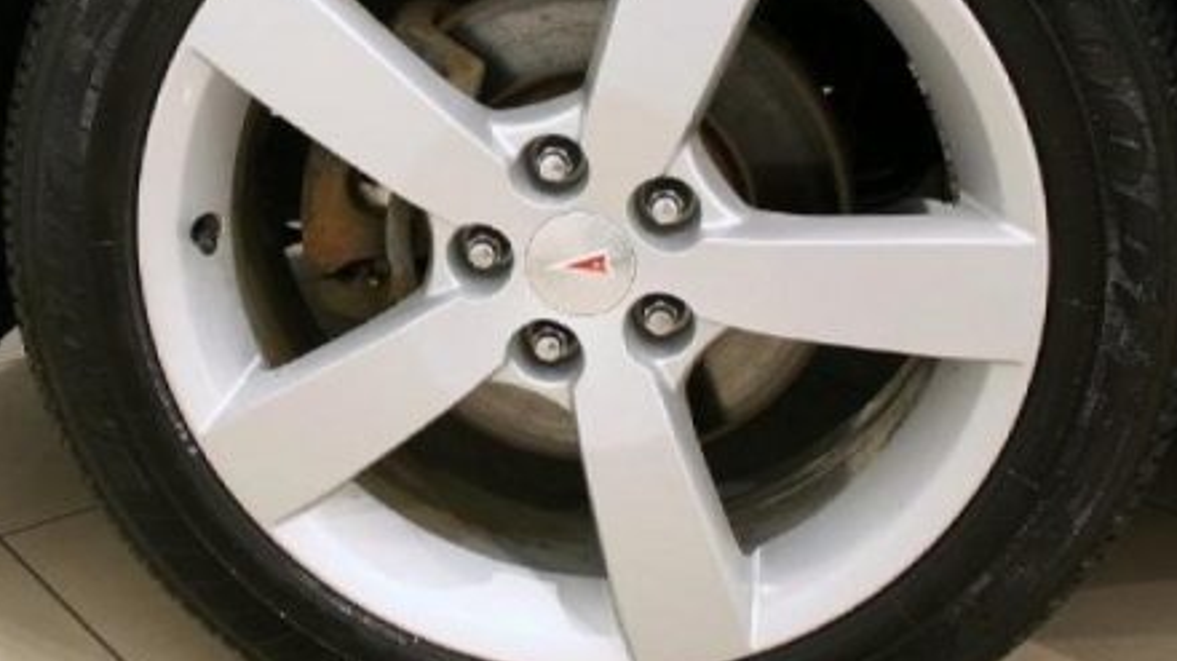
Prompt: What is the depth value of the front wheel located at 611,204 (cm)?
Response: roughly 106.7 centimeters

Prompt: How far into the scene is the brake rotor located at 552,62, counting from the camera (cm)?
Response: roughly 120.6 centimeters

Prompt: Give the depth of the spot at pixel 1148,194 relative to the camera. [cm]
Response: roughly 105.0 centimeters

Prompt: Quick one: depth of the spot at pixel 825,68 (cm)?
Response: roughly 125.0 centimeters

